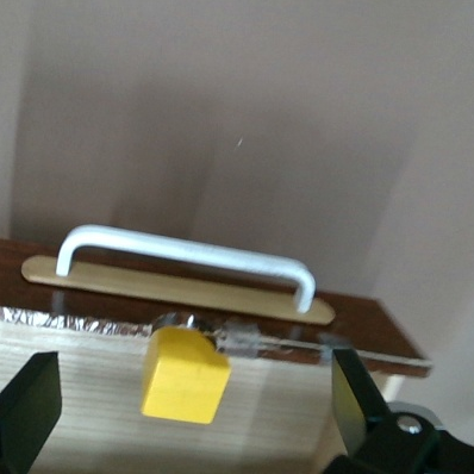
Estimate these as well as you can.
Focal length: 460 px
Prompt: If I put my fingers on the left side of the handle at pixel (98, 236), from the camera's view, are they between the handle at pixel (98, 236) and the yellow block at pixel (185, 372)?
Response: no

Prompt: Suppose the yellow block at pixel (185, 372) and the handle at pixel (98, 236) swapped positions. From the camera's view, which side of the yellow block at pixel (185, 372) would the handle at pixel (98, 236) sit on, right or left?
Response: right

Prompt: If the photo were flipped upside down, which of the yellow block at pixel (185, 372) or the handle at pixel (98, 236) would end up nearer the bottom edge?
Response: the handle

